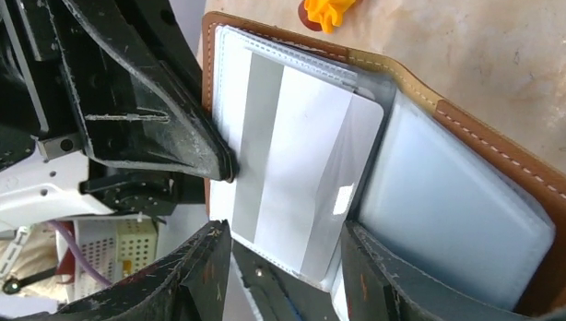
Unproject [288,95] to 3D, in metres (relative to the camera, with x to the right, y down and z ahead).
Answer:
(0.002, -0.022, 0.136)

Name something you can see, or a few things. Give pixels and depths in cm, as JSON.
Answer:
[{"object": "silver-striped credit card", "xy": [299, 171], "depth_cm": 14.7}]

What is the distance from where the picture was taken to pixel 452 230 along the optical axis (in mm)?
110

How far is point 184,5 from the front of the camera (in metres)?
0.65

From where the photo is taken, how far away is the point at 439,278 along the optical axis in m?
0.11

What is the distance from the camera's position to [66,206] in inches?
15.73

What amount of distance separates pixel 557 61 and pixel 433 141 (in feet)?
0.32

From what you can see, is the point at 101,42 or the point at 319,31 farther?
the point at 319,31

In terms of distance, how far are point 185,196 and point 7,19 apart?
27.7 centimetres

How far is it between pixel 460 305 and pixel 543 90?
138 millimetres

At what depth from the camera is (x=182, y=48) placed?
18.4cm

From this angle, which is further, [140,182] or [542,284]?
[140,182]

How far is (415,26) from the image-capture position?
235mm

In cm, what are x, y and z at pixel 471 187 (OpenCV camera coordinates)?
(5.0, 0.7, 10.4)

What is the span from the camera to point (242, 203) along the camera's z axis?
171mm

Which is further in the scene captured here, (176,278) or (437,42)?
(437,42)

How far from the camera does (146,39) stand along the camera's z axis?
0.18 meters

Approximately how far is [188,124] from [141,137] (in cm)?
4.4
